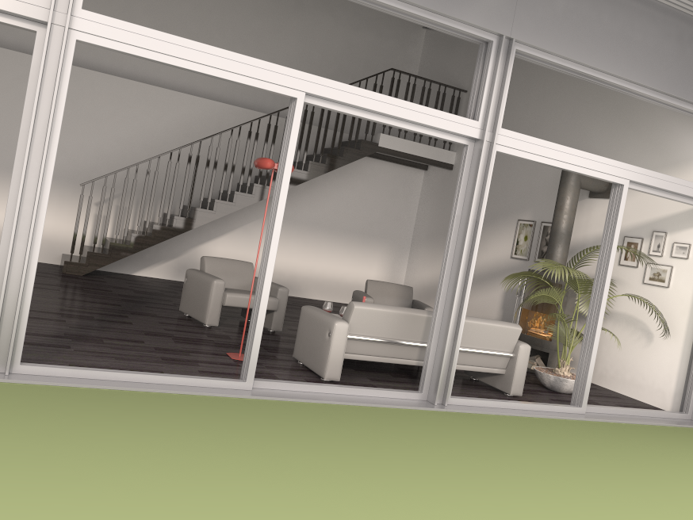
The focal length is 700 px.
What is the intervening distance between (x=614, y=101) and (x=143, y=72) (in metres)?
7.61

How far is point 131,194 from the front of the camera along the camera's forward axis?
33.4 ft

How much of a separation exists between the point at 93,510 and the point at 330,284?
32.3ft

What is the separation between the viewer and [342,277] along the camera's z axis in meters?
12.7

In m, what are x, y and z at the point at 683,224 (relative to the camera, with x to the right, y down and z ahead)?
(3.74, -0.39, 7.69)

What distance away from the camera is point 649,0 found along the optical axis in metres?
6.17

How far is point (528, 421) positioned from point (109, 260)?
668 cm

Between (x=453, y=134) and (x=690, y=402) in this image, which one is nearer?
(x=453, y=134)

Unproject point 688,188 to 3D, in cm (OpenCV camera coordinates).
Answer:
(329, -69, 667)

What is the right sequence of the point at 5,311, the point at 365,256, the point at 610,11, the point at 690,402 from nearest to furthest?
the point at 5,311, the point at 610,11, the point at 690,402, the point at 365,256

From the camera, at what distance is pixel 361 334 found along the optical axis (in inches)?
239

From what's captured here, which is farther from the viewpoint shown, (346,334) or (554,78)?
(554,78)

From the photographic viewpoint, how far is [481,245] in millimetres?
11127

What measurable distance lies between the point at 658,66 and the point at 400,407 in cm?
386

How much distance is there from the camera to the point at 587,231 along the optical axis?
29.6 feet

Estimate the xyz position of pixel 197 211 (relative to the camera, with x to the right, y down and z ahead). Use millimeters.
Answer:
(-2227, -732, 10588)

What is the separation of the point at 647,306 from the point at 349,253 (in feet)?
19.8

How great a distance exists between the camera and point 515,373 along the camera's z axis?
21.9 feet

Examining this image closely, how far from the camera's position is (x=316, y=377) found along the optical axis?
239 inches

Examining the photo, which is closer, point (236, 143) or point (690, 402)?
point (690, 402)

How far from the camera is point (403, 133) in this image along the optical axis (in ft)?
46.0

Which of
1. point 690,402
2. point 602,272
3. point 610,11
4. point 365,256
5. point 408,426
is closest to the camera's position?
point 408,426

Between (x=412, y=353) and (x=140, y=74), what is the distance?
7991mm
